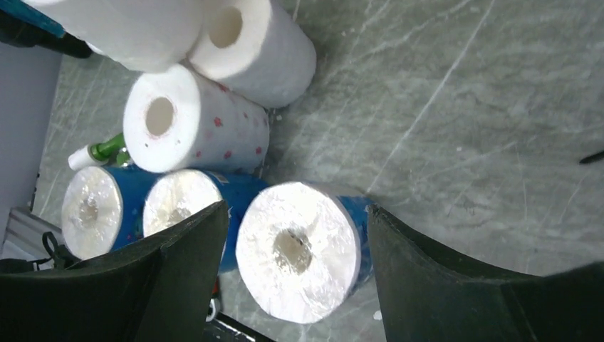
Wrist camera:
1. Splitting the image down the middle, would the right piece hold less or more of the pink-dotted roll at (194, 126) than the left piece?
less
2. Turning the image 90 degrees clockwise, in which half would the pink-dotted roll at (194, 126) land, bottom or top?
top
